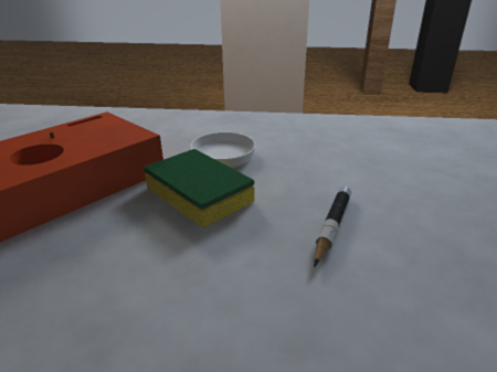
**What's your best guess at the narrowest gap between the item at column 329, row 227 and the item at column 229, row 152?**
12.2 cm

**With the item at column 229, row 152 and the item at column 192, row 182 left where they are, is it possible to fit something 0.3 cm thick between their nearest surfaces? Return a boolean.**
True

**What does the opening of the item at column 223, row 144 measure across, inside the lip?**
7.9 cm

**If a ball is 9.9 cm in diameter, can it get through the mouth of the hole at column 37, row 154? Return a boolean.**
False

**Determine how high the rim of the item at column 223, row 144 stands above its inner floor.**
1.2 cm

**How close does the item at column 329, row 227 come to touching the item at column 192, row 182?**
7.8 cm

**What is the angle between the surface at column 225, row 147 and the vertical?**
89 degrees

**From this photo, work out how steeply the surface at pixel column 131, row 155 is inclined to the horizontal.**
90 degrees

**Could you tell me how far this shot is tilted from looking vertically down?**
59 degrees

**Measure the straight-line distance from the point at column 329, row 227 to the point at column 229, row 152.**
20.1 cm

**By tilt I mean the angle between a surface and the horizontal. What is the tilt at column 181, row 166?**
0 degrees

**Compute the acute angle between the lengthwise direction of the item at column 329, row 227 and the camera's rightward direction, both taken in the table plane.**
67 degrees

